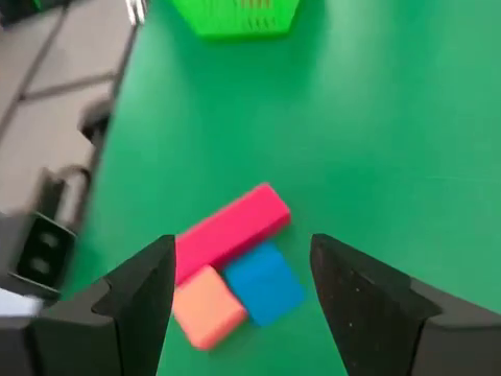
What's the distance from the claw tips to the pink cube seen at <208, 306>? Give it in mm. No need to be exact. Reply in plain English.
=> It's 76mm.
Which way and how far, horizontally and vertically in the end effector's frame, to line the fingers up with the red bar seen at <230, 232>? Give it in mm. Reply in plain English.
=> Move 1mm right and 33mm down.
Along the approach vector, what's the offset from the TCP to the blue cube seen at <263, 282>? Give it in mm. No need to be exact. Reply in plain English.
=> 47mm or so.
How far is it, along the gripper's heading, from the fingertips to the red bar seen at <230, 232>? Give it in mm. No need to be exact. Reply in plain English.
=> 73mm from the fingertips.
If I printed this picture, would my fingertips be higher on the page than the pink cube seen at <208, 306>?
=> Yes.
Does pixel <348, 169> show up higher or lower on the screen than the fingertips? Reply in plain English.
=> In the shot, pixel <348, 169> appears higher than the fingertips.
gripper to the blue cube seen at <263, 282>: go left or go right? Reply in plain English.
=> Right for the blue cube seen at <263, 282>.
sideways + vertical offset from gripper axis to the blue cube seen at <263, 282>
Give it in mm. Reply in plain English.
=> It's 17mm right and 47mm down.
